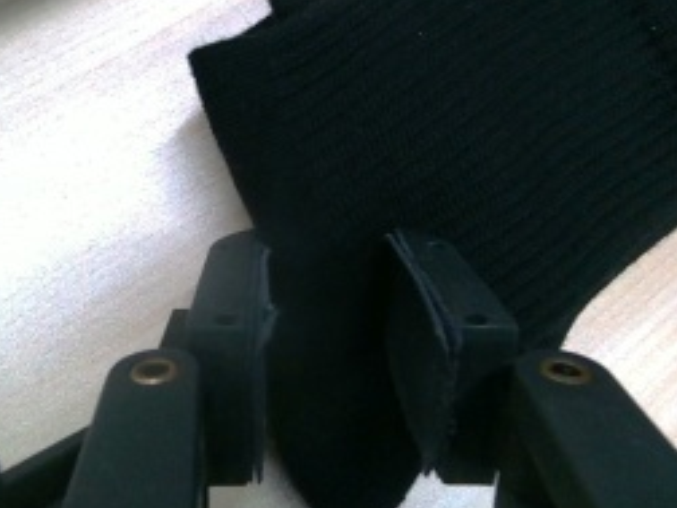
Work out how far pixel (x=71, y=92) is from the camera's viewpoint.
~10.4 cm.
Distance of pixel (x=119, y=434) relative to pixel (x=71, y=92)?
~7.2 cm.
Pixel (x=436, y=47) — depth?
~9.9 cm.
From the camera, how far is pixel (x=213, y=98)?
~10.4 cm.
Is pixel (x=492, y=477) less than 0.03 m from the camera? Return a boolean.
False
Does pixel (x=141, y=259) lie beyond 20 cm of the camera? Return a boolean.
False
